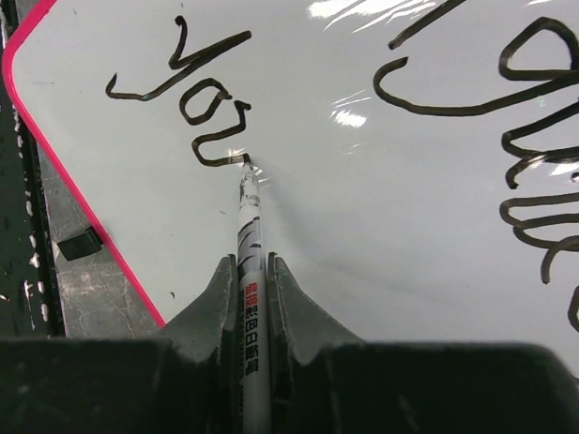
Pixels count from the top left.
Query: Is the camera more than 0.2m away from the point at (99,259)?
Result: Yes
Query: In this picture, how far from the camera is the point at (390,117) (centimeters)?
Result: 15.5
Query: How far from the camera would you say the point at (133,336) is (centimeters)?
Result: 26.3
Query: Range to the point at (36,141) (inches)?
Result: 9.4
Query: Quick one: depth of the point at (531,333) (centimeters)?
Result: 16.9
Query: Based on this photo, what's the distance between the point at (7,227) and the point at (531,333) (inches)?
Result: 11.1
